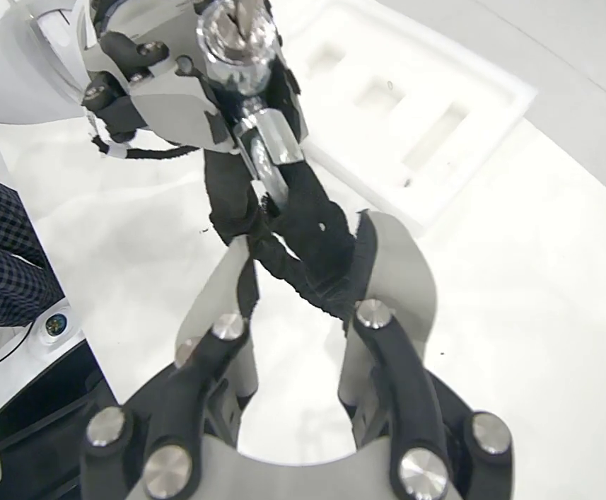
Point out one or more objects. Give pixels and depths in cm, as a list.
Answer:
- keyhole (231,31): 8.2 cm
- white foam tray (508,93): 36.5 cm
- table (576,276): 34.9 cm

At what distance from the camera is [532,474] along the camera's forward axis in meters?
0.319

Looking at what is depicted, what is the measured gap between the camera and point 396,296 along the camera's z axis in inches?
3.73

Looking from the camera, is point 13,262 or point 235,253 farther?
point 13,262

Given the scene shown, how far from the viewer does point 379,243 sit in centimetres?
10.6

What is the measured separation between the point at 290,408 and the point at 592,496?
31.4 centimetres

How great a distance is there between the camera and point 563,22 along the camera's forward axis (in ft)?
3.241

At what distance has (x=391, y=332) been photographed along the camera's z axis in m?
0.083

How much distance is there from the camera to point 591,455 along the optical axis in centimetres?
31.1

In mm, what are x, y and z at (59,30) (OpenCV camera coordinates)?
(-177, -159, 231)

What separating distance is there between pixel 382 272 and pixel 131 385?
42.7 cm

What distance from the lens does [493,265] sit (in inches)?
14.50

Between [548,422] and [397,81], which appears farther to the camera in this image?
[397,81]

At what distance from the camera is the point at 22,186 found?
51.5cm

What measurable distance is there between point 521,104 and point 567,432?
13.75 inches

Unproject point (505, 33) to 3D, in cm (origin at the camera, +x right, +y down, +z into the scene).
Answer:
(65.1, -69.7, 101.0)

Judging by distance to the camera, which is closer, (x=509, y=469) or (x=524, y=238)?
(x=509, y=469)

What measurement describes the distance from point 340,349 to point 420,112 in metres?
0.292
